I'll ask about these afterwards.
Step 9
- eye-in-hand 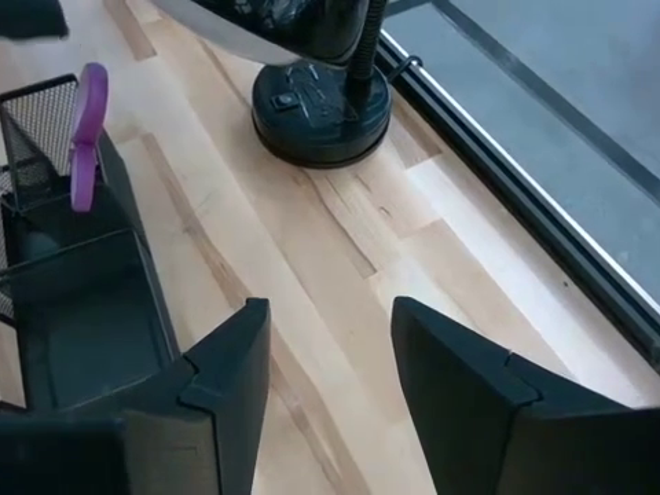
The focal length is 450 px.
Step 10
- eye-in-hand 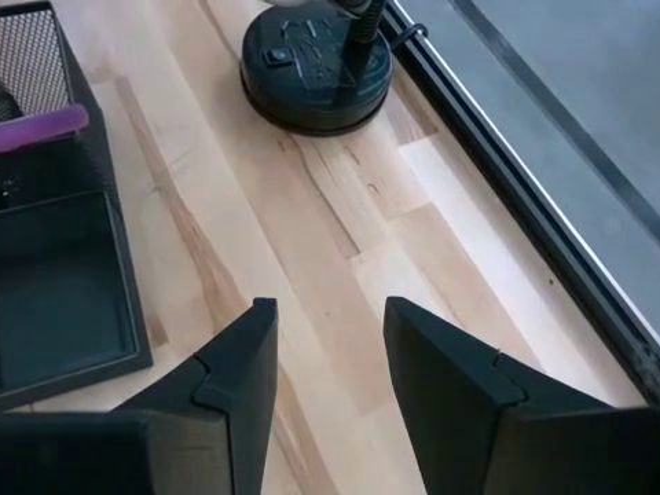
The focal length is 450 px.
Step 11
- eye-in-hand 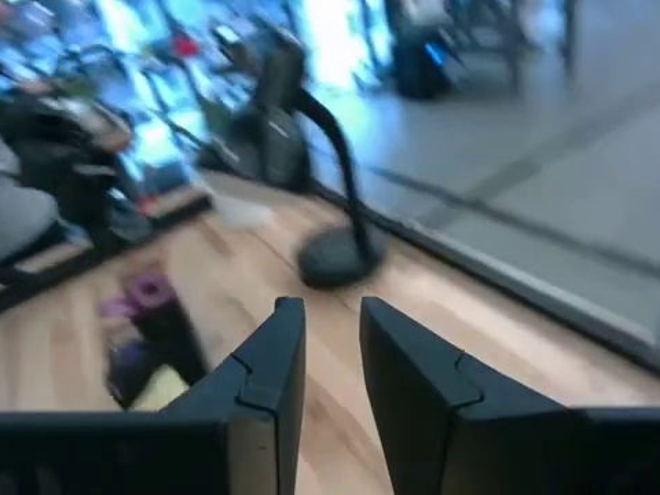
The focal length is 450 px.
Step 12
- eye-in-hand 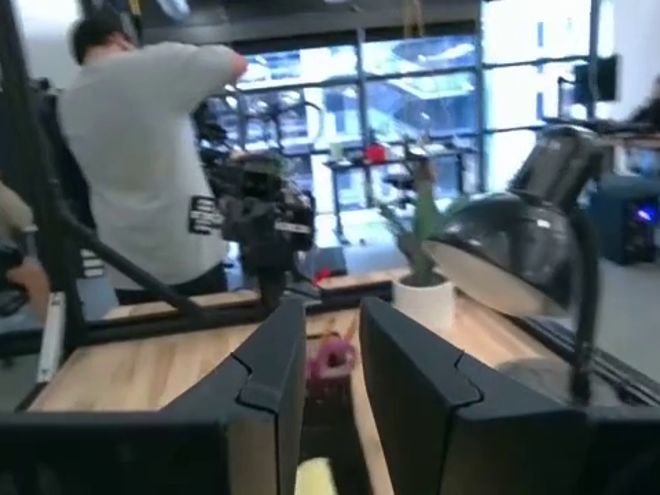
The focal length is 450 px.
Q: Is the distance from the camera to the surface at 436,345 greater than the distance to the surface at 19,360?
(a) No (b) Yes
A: (a) No
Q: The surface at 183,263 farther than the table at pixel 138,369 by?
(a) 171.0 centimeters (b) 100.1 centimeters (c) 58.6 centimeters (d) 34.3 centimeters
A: (c) 58.6 centimeters
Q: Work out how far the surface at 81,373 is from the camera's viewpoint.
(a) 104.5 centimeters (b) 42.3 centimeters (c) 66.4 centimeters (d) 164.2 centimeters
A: (c) 66.4 centimeters
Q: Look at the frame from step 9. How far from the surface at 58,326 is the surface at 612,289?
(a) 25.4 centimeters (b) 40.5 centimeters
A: (b) 40.5 centimeters
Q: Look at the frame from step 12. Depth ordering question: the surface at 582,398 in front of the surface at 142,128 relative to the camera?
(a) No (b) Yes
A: (b) Yes
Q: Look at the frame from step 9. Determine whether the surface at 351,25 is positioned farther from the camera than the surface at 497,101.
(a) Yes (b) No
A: (b) No
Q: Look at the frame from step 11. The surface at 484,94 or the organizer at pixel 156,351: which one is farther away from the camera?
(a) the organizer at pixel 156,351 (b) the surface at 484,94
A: (b) the surface at 484,94
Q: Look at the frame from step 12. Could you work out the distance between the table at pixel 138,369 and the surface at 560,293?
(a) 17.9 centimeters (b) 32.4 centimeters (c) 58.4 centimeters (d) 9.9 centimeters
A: (c) 58.4 centimeters
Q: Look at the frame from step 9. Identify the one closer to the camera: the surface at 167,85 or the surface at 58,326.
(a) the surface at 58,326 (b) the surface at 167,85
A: (a) the surface at 58,326
